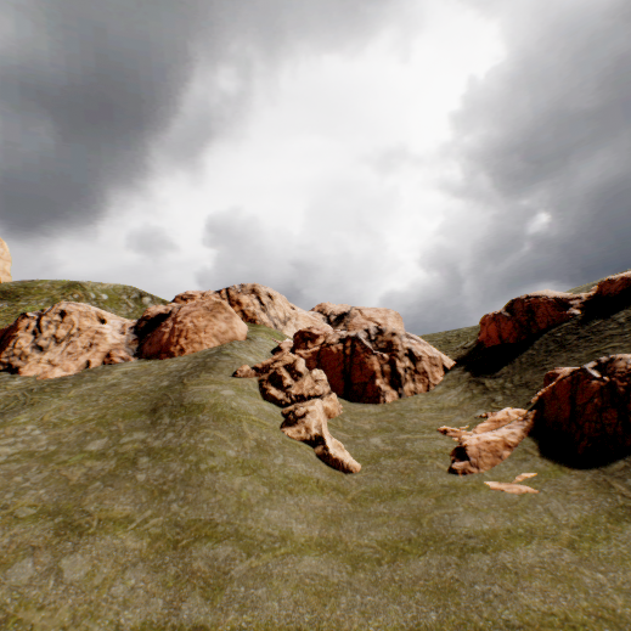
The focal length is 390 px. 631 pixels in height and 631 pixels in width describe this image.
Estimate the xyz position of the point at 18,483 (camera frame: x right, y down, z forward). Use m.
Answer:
(-11.00, 6.28, 15.00)

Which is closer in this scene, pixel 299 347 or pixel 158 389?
pixel 158 389

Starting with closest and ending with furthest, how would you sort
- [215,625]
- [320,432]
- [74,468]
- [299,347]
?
[215,625] → [74,468] → [320,432] → [299,347]

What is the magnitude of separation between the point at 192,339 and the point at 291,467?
18915 mm

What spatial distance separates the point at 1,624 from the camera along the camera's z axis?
9.56 meters

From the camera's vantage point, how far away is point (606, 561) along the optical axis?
9.70m

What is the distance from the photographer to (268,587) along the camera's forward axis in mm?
10345

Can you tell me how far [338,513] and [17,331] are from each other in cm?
3588

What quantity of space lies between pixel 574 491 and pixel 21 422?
2480 cm

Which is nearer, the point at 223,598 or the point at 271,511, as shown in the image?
the point at 223,598

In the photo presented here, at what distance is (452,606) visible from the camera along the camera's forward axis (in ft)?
30.3

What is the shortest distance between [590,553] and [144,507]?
534 inches

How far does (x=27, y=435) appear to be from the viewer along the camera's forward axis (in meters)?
18.8

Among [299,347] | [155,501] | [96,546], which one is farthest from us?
[299,347]

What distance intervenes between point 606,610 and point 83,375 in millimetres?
31247

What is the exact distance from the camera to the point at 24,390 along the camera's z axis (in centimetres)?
2659

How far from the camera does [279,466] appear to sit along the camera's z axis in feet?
52.9

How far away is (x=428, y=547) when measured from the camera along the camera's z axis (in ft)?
37.3

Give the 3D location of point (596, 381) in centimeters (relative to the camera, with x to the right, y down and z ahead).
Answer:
(1172, 278, 1570)

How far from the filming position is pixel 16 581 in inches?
422

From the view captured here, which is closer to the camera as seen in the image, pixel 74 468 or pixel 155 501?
pixel 155 501

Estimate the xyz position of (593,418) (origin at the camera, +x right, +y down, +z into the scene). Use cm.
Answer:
(1085, 406, 1467)

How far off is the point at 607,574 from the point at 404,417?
13.6 metres
